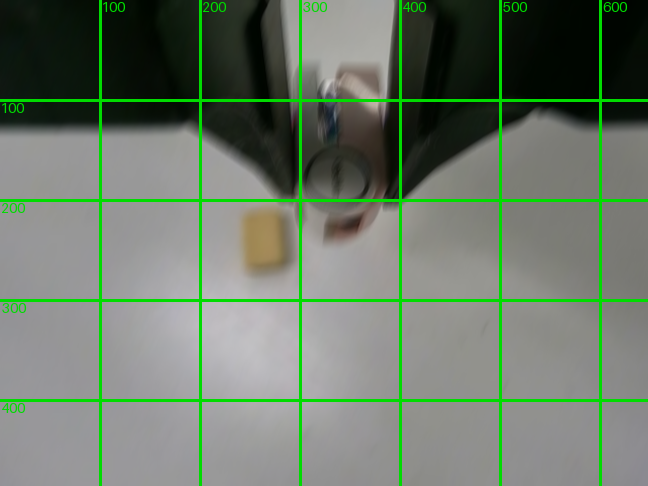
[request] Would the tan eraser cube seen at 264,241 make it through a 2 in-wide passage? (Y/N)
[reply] Y
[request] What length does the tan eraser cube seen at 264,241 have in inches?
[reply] around 1.3 in
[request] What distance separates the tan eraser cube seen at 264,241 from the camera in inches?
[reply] around 8.5 in
